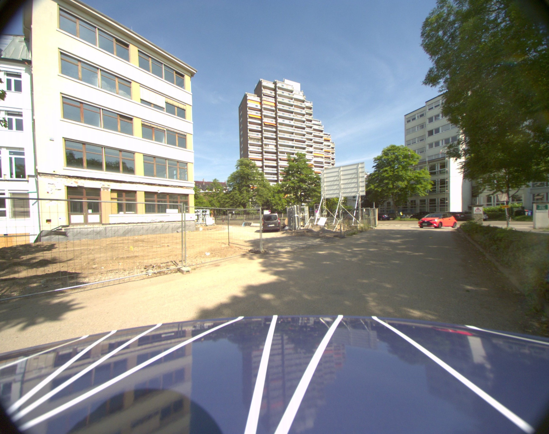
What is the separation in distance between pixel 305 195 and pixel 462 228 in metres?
19.6

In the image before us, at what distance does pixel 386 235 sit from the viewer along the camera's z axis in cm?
1434

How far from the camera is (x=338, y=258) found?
24.7ft

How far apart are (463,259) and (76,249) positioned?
17926 millimetres

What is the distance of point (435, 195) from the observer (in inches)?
1524

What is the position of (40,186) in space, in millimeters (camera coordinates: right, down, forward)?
(-19228, -2655, 15770)

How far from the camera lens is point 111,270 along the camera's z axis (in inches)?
246

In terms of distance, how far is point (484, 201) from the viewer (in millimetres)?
38345

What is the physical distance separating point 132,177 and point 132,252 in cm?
1535

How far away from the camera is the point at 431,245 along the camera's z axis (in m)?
9.63

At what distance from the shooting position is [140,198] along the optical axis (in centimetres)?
2119

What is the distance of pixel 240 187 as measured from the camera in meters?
36.6

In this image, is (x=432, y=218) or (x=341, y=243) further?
(x=432, y=218)

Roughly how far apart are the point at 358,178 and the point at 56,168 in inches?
1096

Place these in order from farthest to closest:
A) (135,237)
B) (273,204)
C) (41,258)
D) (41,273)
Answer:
(273,204)
(135,237)
(41,258)
(41,273)

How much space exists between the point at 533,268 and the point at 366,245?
720 cm

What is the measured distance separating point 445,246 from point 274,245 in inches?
333

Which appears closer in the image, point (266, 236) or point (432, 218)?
point (266, 236)

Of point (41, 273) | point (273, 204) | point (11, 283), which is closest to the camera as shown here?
point (11, 283)

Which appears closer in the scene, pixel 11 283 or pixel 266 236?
pixel 11 283

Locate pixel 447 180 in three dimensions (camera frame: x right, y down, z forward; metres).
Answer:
(32.36, -7.31, 36.28)

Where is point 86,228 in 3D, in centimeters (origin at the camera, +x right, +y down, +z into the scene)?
(-1757, 88, 1793)

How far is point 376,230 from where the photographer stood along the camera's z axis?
18048mm
